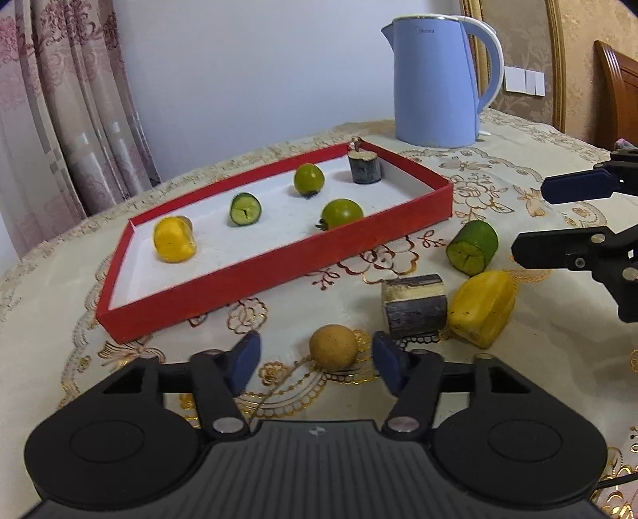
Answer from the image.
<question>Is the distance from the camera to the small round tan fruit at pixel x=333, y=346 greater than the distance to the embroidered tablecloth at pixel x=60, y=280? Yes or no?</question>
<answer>no</answer>
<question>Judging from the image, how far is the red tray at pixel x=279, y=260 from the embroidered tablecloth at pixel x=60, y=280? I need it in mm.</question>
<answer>347 mm</answer>
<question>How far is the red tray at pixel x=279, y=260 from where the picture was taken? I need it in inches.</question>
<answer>8.2 in</answer>
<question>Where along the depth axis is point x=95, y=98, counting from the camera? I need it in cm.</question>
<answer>67.0 cm</answer>
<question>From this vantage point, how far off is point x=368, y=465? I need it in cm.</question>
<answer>4.7 cm</answer>
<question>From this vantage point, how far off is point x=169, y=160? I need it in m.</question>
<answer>1.117 m</answer>
